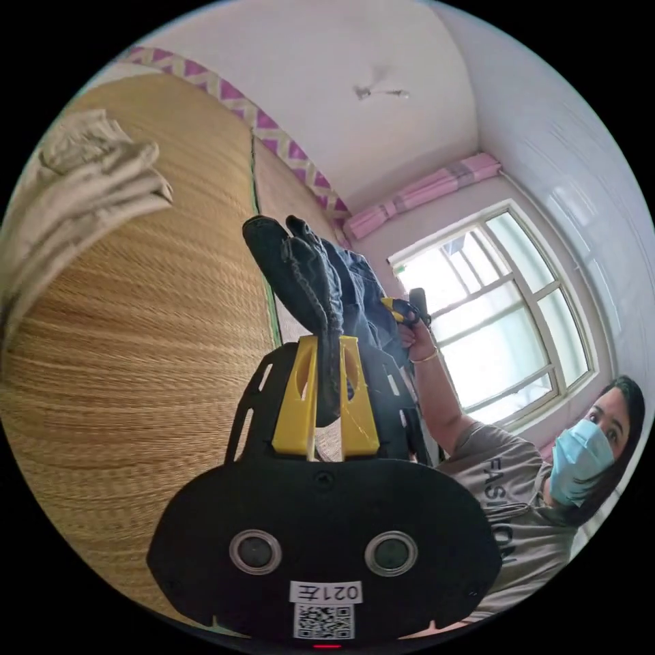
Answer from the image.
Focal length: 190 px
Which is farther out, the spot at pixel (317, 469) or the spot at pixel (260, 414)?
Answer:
The spot at pixel (260, 414).
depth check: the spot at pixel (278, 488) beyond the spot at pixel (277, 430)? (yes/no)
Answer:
No.
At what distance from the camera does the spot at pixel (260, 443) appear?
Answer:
Approx. 2.4 inches.
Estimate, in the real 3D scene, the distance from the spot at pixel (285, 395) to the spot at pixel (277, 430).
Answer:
Approx. 0.7 inches.
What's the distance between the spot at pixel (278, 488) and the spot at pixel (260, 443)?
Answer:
Approx. 0.8 inches.
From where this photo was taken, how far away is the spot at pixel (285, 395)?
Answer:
Approx. 3.1 inches.
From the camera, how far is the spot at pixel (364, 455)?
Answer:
Approx. 2.4 inches.
